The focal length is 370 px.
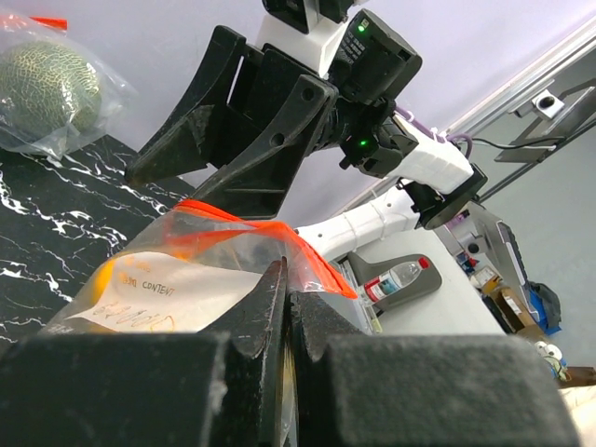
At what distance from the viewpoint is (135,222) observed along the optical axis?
1.779ft

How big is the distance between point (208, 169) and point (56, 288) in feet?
1.410

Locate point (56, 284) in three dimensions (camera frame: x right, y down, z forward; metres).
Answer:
(-0.252, 0.063, 0.387)

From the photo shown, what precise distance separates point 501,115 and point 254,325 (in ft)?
2.854

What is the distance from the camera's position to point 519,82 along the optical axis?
2.433ft

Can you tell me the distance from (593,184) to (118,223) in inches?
105.73

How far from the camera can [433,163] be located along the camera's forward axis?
44.4 cm

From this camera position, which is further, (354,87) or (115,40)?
(115,40)

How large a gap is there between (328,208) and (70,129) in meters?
0.597

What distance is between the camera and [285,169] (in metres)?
0.255

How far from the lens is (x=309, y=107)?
0.734ft

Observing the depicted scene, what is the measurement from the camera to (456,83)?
2.436 ft

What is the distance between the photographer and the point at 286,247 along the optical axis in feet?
0.509

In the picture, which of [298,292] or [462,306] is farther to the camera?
[462,306]

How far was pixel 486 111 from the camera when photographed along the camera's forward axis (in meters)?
0.772

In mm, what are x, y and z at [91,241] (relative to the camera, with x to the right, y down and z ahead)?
(-253, 20, 458)

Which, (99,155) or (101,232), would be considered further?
(99,155)

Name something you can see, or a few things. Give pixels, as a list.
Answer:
- zip-top bag (178,280)
